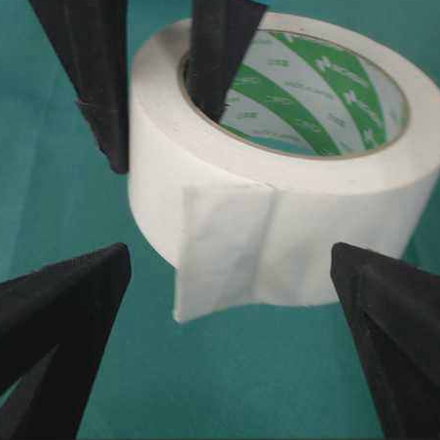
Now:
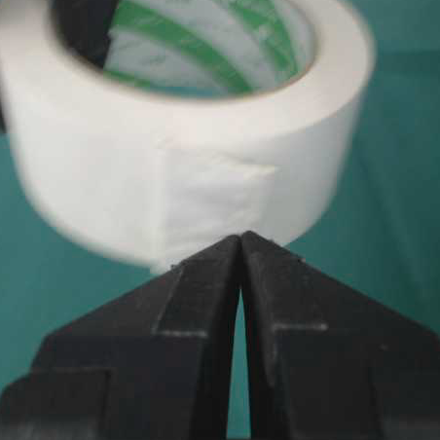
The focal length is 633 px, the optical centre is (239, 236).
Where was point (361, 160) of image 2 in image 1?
hidden
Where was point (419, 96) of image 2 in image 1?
out of view
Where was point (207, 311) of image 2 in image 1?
on the gripper
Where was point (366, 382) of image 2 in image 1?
on the gripper
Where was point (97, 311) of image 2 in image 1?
on the gripper
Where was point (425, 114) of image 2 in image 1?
out of view
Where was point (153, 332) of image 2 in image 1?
on the gripper
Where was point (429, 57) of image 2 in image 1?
out of view
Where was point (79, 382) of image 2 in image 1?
on the gripper
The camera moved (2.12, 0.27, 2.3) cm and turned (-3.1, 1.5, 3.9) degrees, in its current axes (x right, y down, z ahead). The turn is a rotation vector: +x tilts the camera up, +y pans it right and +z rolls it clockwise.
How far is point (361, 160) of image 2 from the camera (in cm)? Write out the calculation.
Same point in image 1: hidden, so can't triangulate
Depth by eye ≈ 39.9 cm
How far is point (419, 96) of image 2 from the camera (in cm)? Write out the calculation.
Same point in image 1: out of view, so can't triangulate
Depth by eye ≈ 44.1 cm
